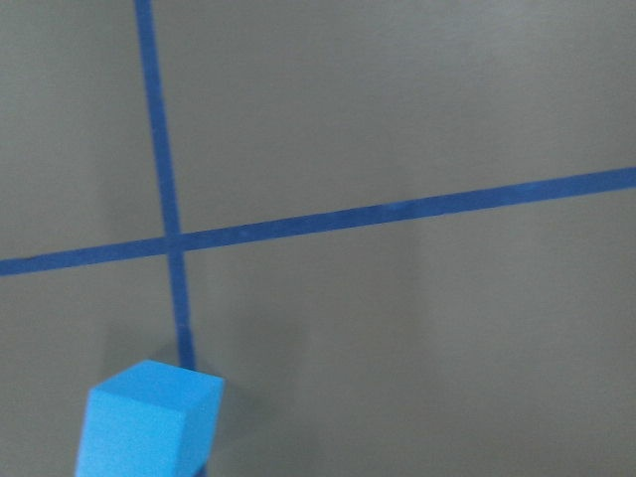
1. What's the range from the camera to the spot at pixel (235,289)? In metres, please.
0.258m
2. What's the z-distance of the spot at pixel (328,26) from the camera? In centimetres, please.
24.3cm
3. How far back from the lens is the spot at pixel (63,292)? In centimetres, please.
27.6cm
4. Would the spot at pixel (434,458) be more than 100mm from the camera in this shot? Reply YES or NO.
YES
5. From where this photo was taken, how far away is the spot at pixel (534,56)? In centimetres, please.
22.7cm
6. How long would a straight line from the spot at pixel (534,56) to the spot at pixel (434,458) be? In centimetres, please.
21.3cm
